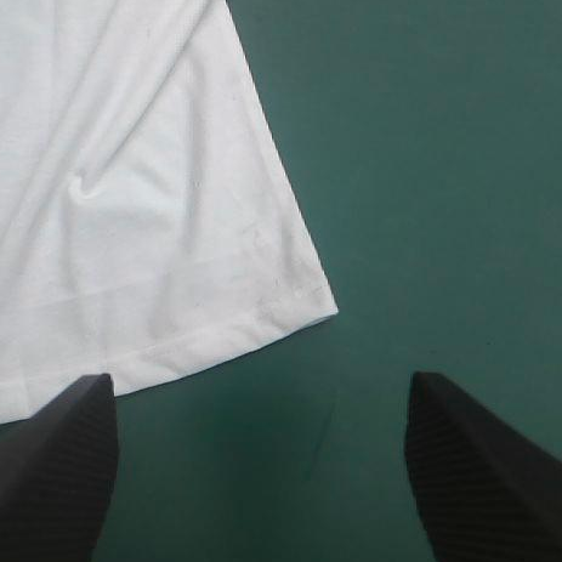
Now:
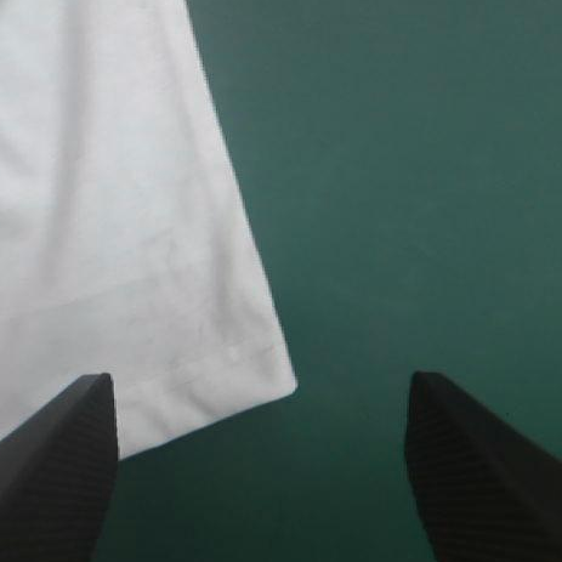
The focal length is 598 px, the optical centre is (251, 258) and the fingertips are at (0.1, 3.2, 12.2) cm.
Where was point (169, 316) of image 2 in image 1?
[256, 274]
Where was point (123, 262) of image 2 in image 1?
[228, 244]
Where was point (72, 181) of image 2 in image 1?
[196, 197]
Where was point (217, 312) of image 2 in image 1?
[286, 270]
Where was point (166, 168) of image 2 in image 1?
[251, 187]
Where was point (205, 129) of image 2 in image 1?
[273, 164]
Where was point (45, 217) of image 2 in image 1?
[181, 218]
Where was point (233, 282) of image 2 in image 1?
[295, 251]
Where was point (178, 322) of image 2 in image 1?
[262, 278]
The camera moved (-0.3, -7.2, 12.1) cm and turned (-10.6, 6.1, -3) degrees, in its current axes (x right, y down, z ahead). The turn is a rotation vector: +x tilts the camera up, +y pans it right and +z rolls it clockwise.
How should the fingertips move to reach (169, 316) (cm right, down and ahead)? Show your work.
In image 1: (256, 274)
Lens distortion: small
Corrected for the turn = (256, 274) rotated by (10.6, -6.1, 3) degrees = (194, 161)
Shift in y = 161 − 316 = -155 px
Pixels from centre = 161 − 258 = -97 px
Depth = (focal length × move down − pixels from centre × move ahead) ÷ shift = (598 × (-7.2) − (-97) × 12.1) ÷ (-155) = (-4305.6 − (-1173.7)) ÷ (-155) = -3131.9 ÷ (-155) = 20.2 cm
Right of the camera = (x − centre x) × depth ÷ focal length = (169 − 251) × 20.2 ÷ 598 = -2.8 cm
Down from the camera = (y − centre y) × depth ÷ focal length = (316 − 258) × 20.2 ÷ 598 = 2.0 cm
Offset = (right, down, depth) − fingertips = (-2.8, 2.0, 20.2) − (0.1, 3.2, 12.2) = (-2.9, -1.2, 8.0) cm
Between the fingers? no
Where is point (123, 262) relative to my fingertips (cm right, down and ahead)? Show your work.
In image 1: (228, 244)
Lens distortion: small
Corrected for the turn = (228, 244) rotated by (10.6, -6.1, 3) degrees = (166, 128)
Shift in y = 128 − 262 = -134 px
Pixels from centre = 128 − 258 = -130 px
Depth = (focal length × move down − pixels from centre × move ahead) ÷ shift = (598 × (-7.2) − (-130) × 12.1) ÷ (-134) = (-4305.6 − (-1573)) ÷ (-134) = -2732.6 ÷ (-134) = 20.4 cm
Right of the camera = (x − centre x) × depth ÷ focal length = (123 − 251) × 20.4 ÷ 598 = -4.4 cm
Down from the camera = (y − centre y) × depth ÷ focal length = (262 − 258) × 20.4 ÷ 598 = 0.1 cm
Offset = (right, down, depth) − fingertips = (-4.4, 0.1, 20.4) − (0.1, 3.2, 12.2) = (-4.5, -3.1, 8.2) cm
Between the fingers? no
